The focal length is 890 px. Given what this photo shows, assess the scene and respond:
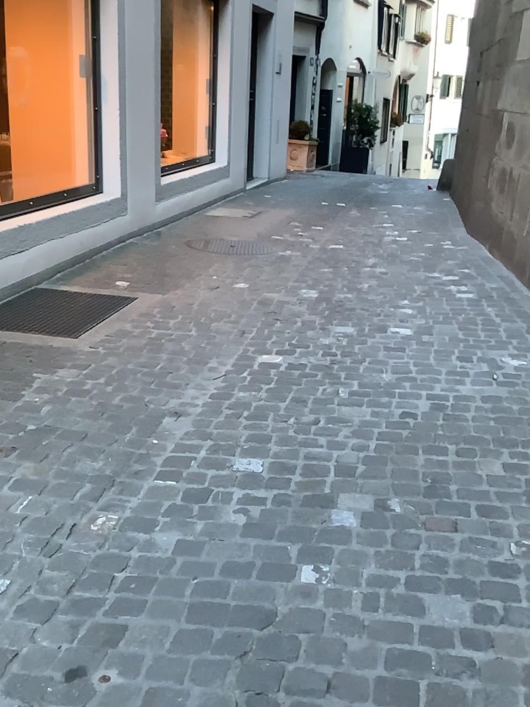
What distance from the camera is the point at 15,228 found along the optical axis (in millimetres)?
4969

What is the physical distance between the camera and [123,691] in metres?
1.84

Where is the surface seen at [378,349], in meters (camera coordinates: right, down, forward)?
(0.54, -0.02, 4.20)

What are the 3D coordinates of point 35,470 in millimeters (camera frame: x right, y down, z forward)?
(-743, 379, 2858)

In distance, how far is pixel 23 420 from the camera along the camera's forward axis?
10.7ft

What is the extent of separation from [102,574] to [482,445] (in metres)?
1.44

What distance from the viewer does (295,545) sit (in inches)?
96.0

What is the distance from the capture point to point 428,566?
7.61ft

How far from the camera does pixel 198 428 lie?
3246 mm

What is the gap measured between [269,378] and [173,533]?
1.37m

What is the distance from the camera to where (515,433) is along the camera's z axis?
319 centimetres

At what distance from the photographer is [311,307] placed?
16.3ft

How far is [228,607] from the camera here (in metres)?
2.15

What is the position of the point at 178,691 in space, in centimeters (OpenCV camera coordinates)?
(-18, 71, 184)

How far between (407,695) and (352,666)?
5.6 inches

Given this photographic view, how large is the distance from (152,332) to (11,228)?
1.15 metres
